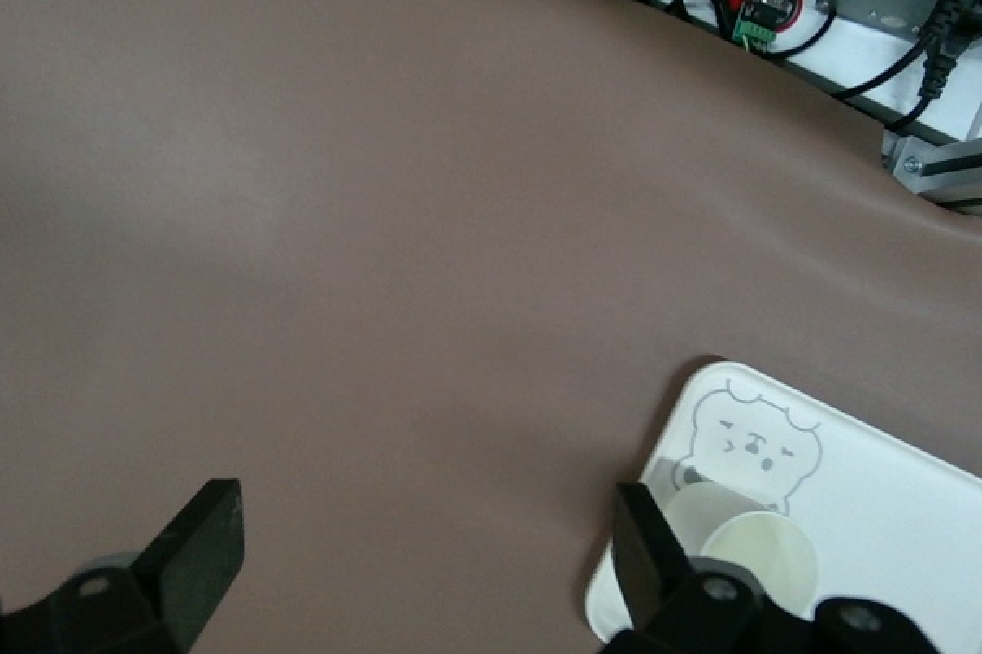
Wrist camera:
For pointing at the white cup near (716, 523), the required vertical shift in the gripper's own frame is down.
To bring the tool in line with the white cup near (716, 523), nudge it right.
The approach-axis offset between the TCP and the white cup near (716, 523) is 0.208 metres.
